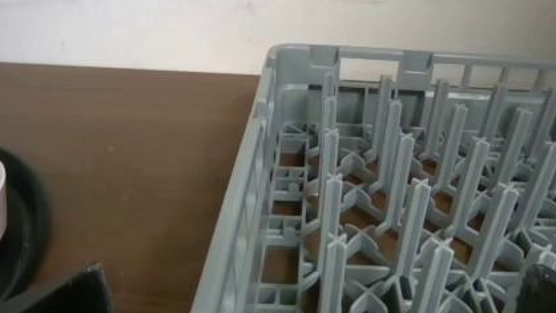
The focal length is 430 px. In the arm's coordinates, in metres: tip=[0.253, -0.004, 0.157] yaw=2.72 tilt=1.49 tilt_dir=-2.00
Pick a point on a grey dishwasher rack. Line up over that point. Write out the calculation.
Grey dishwasher rack: at (474, 183)
Spot straight below the gripper: below the image
Error right in the image ~ 0.130 m
Error up in the image ~ 0.207 m
Image right, in the arm's axes = (cos(yaw), sin(yaw)) = (cos(2.72), sin(2.72)) = (-0.912, 0.409)
Image up, in the arm's axes = (-sin(yaw), cos(yaw)) = (-0.409, -0.912)
Move = error right * image right + error up * image up = 0.130 * (-0.912, 0.409) + 0.207 * (-0.409, -0.912) = (-0.203, -0.136) m
Target = tip + move = (0.253, -0.004) + (-0.203, -0.136) = (0.050, -0.140) m
Distance to move = sqrt((-0.203)**2 + (-0.136)**2) = 0.244 m
Already lined up (within 0.02 m)? 0.244 >= 0.02, so no
